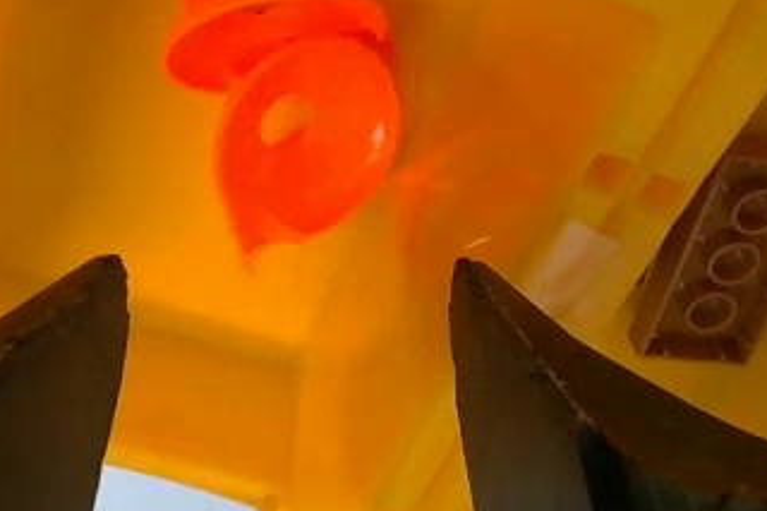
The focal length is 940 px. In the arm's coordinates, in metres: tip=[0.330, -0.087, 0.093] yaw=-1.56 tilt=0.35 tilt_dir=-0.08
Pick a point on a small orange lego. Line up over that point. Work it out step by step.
Small orange lego: pixel (291, 46)
Where the gripper would land: (286, 105)
Error right in the image ≈ 0.001 m
Error up in the image ≈ 0.013 m
Image right, in the arm's axes = (cos(yaw), sin(yaw)) = (cos(-1.56), sin(-1.56)) = (0.011, -1.000)
Image up, in the arm's axes = (-sin(yaw), cos(yaw)) = (1.000, 0.011)
Move = error right * image right + error up * image up = 0.001 * (0.011, -1.000) + 0.013 * (1.000, 0.011) = (0.013, -0.001) m
Target = tip + move = (0.330, -0.087) + (0.013, -0.001) = (0.343, -0.088) m
Length of the move = sqrt(0.013^2 + (-0.001)^2) = 0.013 m
Lined up already (within 0.02 m)? 0.013 < 0.02, so yes
